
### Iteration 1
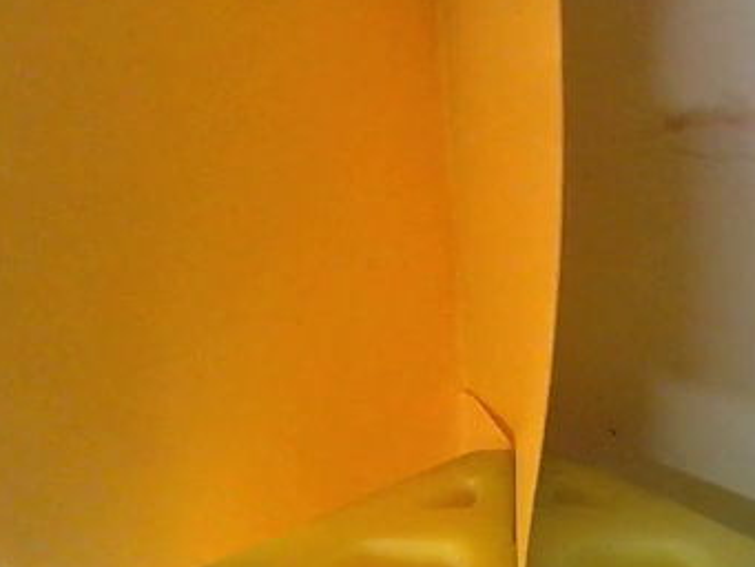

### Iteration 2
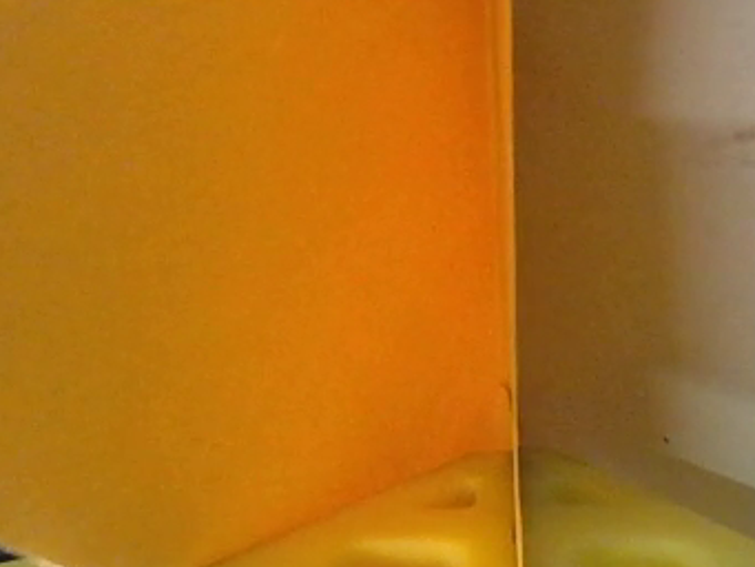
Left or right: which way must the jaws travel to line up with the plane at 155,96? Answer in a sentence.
That's left.

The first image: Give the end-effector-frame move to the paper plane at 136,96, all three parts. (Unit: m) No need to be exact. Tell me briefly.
Estimate: 0.04 m left, 0.04 m up and 0.01 m forward.

